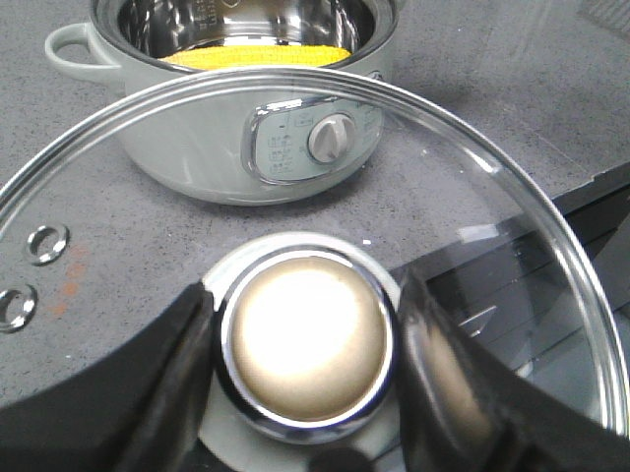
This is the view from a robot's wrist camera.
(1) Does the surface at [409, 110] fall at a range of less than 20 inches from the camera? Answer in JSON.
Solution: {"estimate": true}
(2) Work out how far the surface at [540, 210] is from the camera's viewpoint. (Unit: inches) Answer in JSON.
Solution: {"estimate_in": 7.0}
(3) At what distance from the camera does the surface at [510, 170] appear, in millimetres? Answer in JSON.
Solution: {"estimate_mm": 187}
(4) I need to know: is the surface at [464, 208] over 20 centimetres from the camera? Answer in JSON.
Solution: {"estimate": true}
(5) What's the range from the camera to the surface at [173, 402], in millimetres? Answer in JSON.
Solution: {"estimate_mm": 87}
